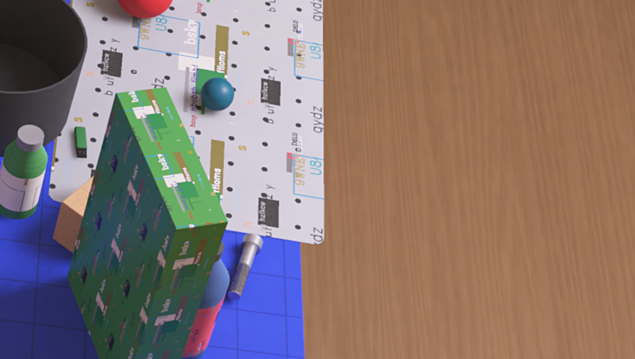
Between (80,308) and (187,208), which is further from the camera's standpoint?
(80,308)

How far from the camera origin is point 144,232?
2181 mm

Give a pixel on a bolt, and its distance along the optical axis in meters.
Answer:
(245,264), 2.483 meters

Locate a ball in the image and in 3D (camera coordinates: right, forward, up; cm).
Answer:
[217,93], at (-12.5, 263.5, 10.7)

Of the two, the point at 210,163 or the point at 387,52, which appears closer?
the point at 210,163

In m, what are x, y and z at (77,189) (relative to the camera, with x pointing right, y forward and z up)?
(-0.277, 2.430, -0.012)

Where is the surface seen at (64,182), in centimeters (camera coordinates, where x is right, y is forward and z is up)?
(-30.3, 252.3, -0.3)

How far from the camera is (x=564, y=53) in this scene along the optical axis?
166.71 inches

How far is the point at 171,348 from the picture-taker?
2.27 m

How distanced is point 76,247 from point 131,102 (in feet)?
0.84

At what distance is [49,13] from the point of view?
8.492ft

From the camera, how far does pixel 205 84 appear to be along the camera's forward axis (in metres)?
2.65

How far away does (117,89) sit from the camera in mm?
2648

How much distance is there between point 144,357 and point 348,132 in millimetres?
1711

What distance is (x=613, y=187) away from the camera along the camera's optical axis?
4.01 metres

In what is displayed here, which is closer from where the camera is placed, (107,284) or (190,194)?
(190,194)

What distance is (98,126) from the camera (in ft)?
8.52

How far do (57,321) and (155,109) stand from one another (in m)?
0.32

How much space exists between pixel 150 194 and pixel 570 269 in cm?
181.2
